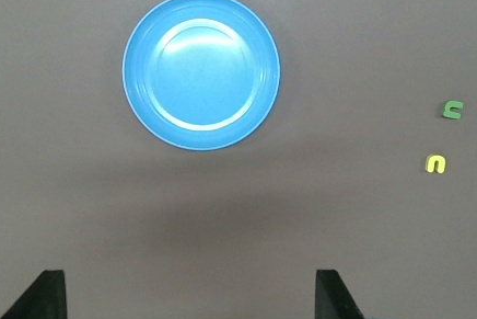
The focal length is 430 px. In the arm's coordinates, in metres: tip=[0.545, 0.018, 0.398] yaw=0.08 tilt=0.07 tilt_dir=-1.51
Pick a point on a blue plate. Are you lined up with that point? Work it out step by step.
Blue plate: pixel (201, 70)
Where the gripper would land: (211, 119)
Offset right in the image ≈ -0.011 m
Offset up in the image ≈ 0.064 m
Image right, in the arm's axes = (cos(yaw), sin(yaw)) = (cos(0.08), sin(0.08)) = (0.997, 0.080)
Image up, in the arm's axes = (-sin(yaw), cos(yaw)) = (-0.080, 0.997)
Move = offset right × image right + offset up × image up = -0.011 × (0.997, 0.080) + 0.064 × (-0.080, 0.997) = (-0.016, 0.063) m
Goal = tip + move = (0.545, 0.018) + (-0.016, 0.063) = (0.529, 0.081) m
Length of the move = √((-0.016)² + 0.063²) = 0.065 m
Lined up (within 0.02 m)? 0.065 ≥ 0.02, so no
